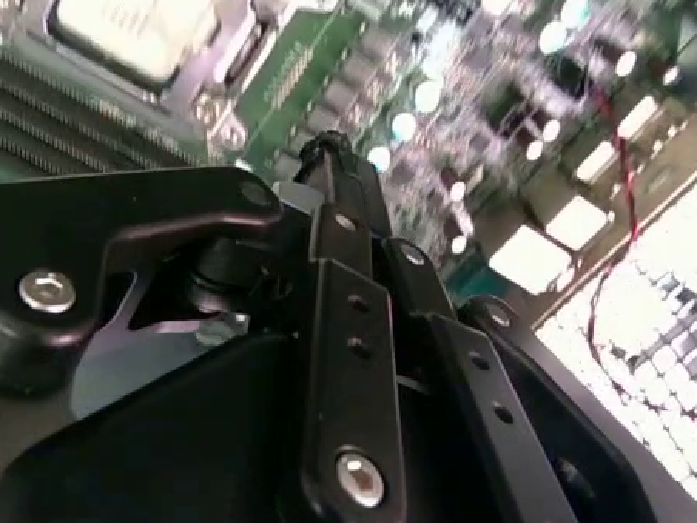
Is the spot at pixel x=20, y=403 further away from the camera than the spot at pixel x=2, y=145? no
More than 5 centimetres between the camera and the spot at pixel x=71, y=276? yes
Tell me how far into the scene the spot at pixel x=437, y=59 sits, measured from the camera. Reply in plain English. That's 19.9 centimetres.
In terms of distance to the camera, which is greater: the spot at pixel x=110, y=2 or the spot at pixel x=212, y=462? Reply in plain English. Looks like the spot at pixel x=110, y=2.
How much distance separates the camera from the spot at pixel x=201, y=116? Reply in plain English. About 19.9 centimetres from the camera.
